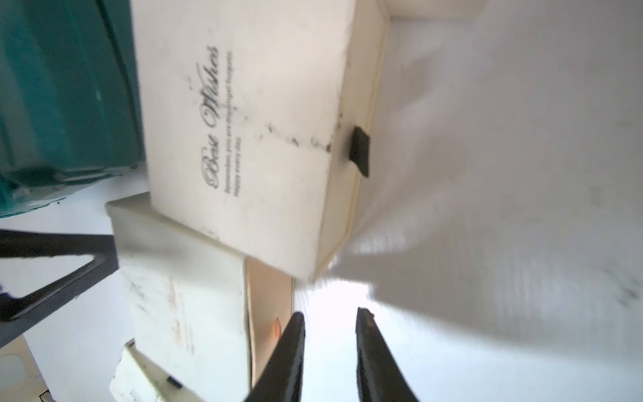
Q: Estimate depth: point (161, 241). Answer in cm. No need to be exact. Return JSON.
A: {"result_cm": 9}
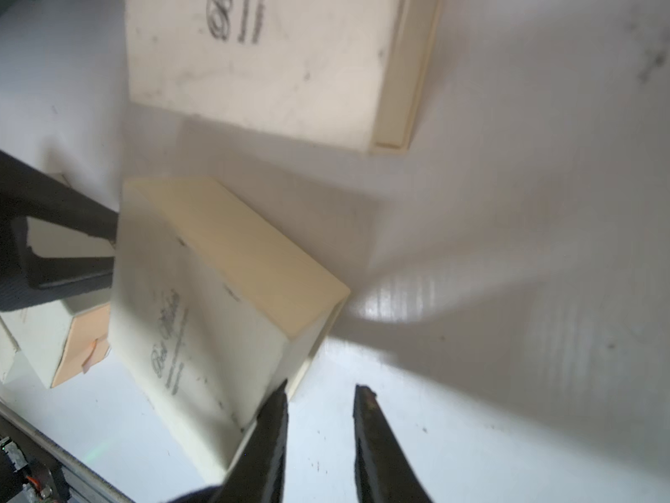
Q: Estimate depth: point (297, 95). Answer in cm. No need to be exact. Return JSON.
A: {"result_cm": 6}
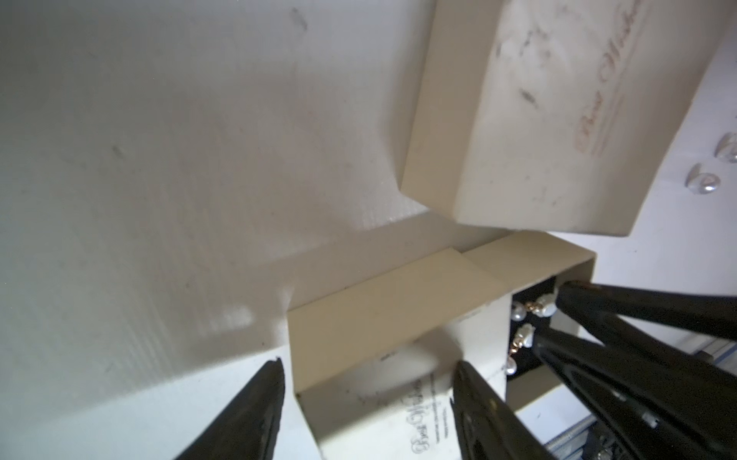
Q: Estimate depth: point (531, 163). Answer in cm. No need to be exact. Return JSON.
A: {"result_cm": 7}
